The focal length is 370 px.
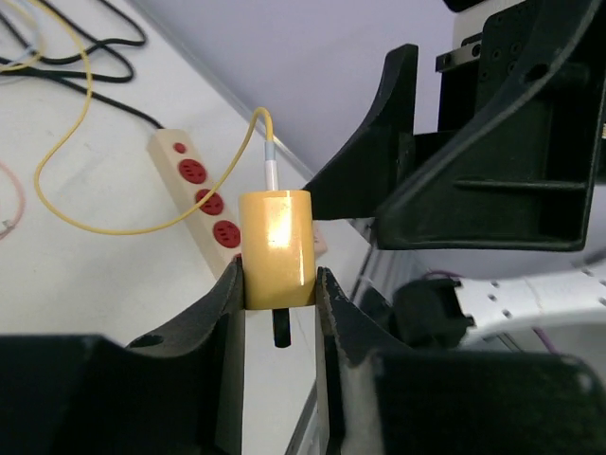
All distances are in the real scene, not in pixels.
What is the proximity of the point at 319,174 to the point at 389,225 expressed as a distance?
0.082m

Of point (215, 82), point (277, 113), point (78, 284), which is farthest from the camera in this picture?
point (277, 113)

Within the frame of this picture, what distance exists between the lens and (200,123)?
0.548 meters

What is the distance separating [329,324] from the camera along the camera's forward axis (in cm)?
8.7

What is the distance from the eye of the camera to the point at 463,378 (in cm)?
3.3

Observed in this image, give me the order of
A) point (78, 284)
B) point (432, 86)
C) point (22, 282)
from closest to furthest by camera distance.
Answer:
point (22, 282), point (78, 284), point (432, 86)

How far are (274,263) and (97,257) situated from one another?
0.290 m

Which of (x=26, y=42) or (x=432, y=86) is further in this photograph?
(x=432, y=86)

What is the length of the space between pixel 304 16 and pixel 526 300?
20.16 inches

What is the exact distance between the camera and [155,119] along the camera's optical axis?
0.486m

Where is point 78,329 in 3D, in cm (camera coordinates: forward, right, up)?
(31.1, -18.9, -8.4)

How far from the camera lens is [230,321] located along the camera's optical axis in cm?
9.1

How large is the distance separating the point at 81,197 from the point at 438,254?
2.023ft

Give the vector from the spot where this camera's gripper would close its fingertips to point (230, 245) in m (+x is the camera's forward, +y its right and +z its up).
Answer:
(0.275, -0.075, 0.000)

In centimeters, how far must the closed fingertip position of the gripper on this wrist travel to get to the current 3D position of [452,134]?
11.9

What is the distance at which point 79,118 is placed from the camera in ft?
1.380

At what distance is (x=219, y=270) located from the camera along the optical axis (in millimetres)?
415

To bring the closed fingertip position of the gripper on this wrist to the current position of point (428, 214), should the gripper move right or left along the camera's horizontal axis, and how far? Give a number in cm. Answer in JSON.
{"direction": "right", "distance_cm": 5.0}

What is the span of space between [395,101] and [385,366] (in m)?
0.201

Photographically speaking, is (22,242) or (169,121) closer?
(22,242)

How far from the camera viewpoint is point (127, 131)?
456 millimetres

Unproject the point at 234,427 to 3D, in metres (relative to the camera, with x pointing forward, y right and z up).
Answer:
(0.056, -0.010, -0.030)

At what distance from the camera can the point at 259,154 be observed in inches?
23.68

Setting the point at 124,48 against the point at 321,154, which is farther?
the point at 321,154

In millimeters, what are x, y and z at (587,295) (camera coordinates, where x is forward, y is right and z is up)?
(394, 308, -70)

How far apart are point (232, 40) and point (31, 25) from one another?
11.71 inches

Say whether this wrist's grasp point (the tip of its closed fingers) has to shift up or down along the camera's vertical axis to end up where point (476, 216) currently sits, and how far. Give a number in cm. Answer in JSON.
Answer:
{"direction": "up", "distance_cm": 2.3}
